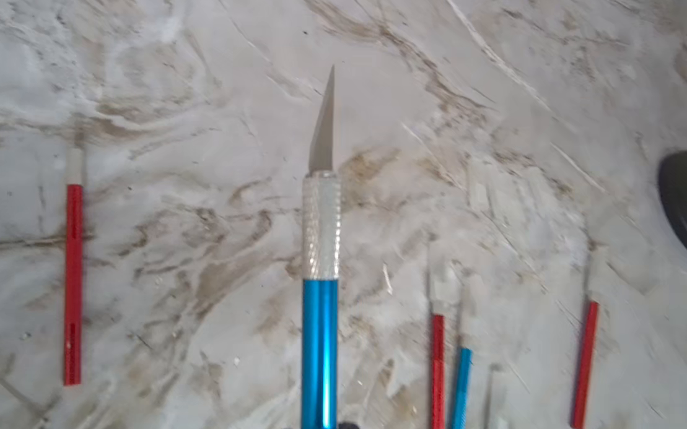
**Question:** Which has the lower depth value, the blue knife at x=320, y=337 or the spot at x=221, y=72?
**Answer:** blue knife at x=320, y=337

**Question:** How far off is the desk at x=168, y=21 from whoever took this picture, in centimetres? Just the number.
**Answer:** 26.6

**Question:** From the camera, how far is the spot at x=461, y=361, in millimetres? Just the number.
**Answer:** 282

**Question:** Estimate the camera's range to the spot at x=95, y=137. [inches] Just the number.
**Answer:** 8.8

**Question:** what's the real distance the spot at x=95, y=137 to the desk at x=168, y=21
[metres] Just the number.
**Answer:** 0.092

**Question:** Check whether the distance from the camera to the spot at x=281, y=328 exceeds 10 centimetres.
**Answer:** Yep

